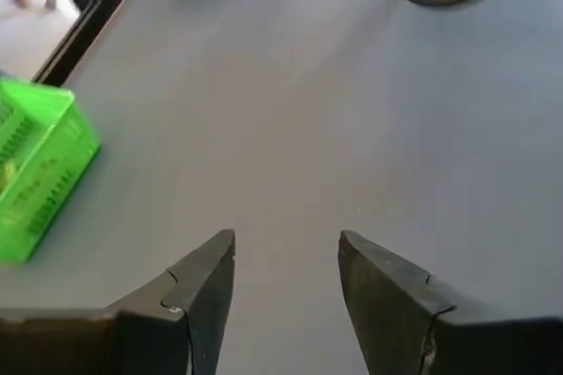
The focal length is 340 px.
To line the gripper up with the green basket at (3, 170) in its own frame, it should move 24.1 centimetres left and 3.1 centimetres down.
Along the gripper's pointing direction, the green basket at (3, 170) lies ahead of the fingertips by 19.6 centimetres.
